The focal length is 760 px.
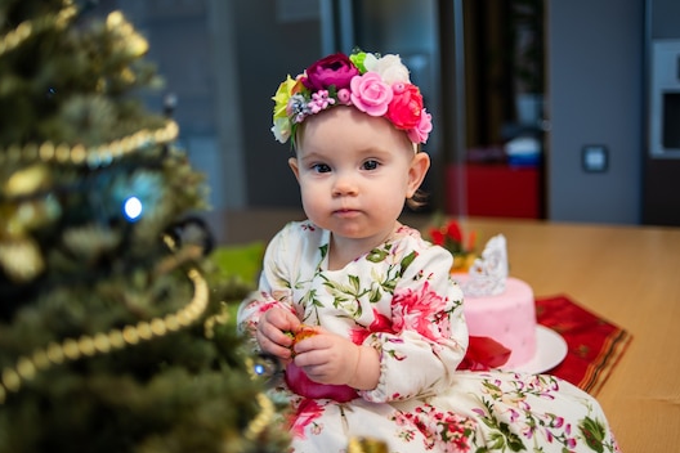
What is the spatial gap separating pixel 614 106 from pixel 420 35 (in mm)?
662

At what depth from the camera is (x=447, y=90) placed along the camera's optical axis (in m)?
2.69

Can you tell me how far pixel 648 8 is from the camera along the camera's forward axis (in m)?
2.14

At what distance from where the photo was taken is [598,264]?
5.97 feet

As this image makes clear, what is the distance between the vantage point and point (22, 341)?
1.49 feet

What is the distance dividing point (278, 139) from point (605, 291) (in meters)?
0.99

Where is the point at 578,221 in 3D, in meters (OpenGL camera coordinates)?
(0.77, 0.01, -2.48)

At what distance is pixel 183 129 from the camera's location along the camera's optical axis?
3.22 meters

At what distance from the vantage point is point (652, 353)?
1.29m

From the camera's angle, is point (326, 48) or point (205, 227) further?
point (326, 48)

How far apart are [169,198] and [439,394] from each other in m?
0.46

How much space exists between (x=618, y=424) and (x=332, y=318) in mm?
443

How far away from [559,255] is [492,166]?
44.5 inches

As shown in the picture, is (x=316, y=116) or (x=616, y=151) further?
(x=616, y=151)

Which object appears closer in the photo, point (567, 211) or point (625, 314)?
point (625, 314)

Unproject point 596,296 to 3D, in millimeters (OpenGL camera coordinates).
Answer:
(536, -146, -1605)

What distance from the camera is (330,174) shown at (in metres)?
0.86

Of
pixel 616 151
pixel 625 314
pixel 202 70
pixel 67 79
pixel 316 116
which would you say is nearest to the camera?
pixel 67 79

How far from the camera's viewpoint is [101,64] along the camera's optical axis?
55 cm

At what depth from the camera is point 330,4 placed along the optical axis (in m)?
2.50

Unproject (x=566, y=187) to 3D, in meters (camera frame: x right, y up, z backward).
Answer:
(0.74, 0.13, -2.52)

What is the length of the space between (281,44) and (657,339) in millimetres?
1774

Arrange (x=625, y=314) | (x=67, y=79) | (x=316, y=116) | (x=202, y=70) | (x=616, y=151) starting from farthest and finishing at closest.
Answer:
1. (x=202, y=70)
2. (x=616, y=151)
3. (x=625, y=314)
4. (x=316, y=116)
5. (x=67, y=79)
